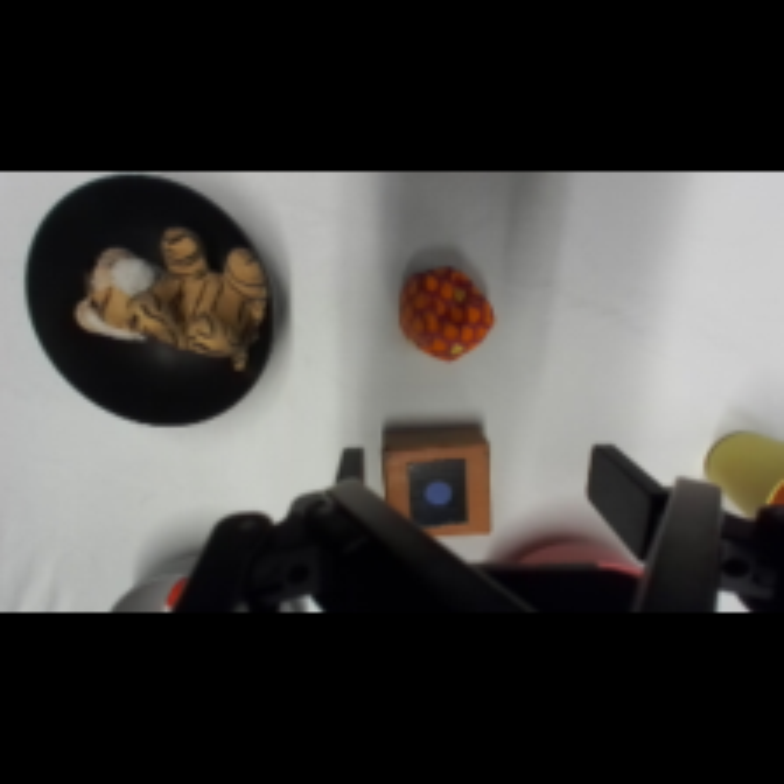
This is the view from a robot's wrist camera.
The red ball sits 31.2 cm from the camera.
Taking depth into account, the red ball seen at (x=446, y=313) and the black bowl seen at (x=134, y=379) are 25.8 cm apart.
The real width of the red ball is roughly 6.8 cm.
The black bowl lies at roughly 34.7 cm from the camera.
